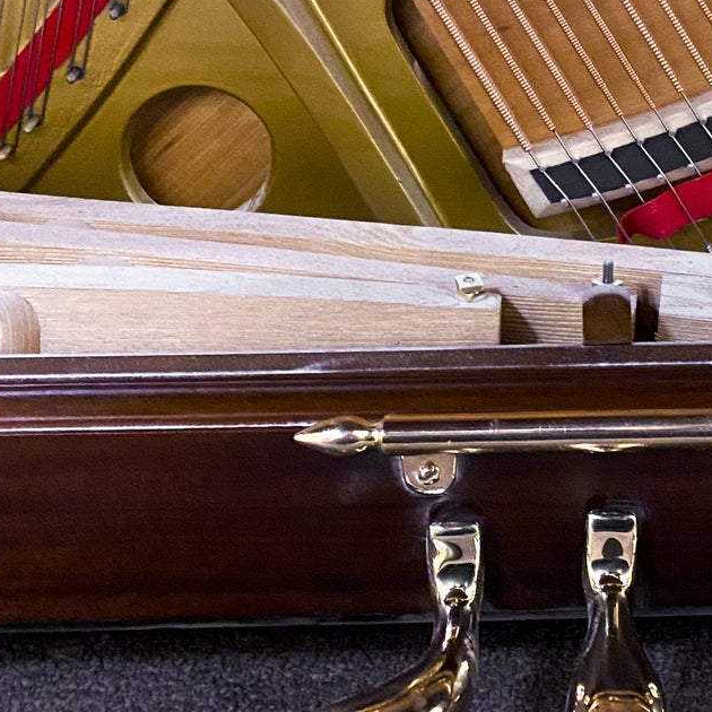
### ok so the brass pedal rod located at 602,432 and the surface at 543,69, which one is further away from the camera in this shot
The surface at 543,69

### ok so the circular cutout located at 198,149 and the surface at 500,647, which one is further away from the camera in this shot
The circular cutout located at 198,149

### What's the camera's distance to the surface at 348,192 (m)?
1.141 meters

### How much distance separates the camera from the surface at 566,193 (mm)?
1099 millimeters

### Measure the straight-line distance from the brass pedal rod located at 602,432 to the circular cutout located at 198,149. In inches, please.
15.8 inches

